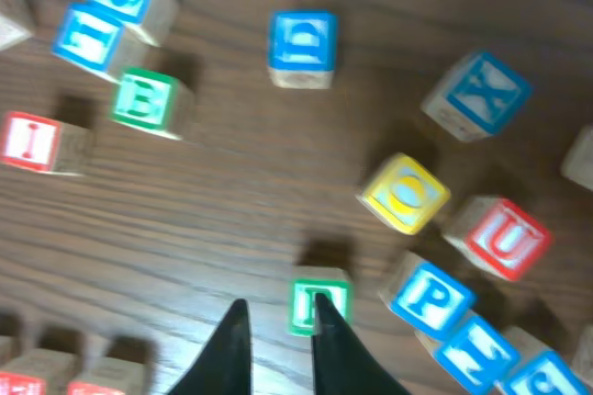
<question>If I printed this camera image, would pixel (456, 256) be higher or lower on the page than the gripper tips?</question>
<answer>higher</answer>
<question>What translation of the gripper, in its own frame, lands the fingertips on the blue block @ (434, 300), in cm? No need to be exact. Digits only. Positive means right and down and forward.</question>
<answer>8, 5, 7</answer>
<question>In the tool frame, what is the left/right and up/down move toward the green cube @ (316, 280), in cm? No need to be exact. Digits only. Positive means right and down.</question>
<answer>2, 4</answer>
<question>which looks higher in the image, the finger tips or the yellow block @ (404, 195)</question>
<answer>the yellow block @ (404, 195)</answer>
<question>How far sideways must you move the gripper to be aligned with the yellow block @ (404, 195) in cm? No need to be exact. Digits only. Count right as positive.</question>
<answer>7</answer>
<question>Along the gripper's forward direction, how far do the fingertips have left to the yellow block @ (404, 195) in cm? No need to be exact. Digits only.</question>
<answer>9</answer>
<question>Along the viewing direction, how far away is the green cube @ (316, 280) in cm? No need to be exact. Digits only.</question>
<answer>18</answer>
